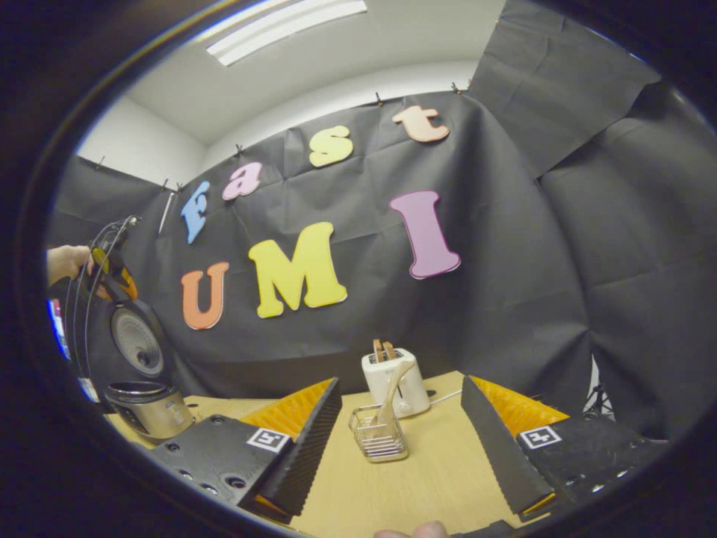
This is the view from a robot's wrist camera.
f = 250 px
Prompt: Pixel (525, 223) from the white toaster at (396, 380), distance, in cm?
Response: Approx. 64.0 cm.

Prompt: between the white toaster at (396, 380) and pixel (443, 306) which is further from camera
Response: Pixel (443, 306).

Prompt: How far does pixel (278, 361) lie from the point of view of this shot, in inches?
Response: Approx. 29.8 in.

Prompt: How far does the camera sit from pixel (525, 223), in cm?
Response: Approx. 61.9 cm.

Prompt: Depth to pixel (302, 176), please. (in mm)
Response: Approx. 943 mm.

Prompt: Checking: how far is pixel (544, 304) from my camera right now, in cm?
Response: Approx. 56.4 cm.

